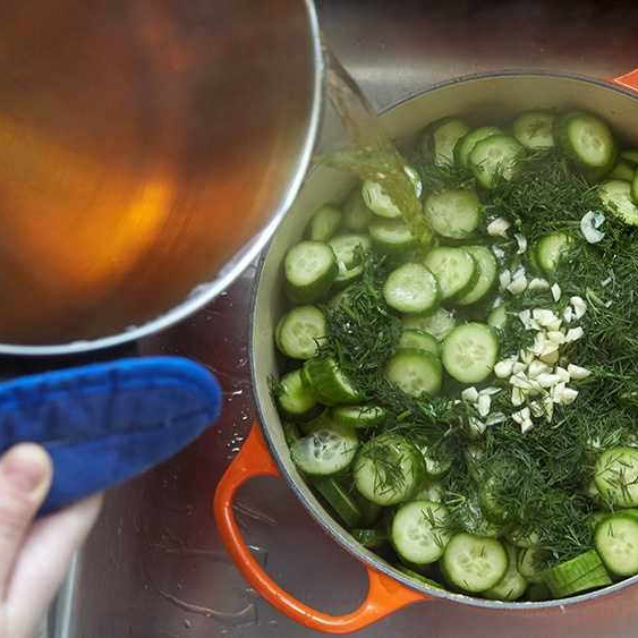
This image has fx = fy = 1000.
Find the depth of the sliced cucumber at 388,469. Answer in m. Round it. 0.53 metres
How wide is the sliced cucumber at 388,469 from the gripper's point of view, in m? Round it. 0.04 metres
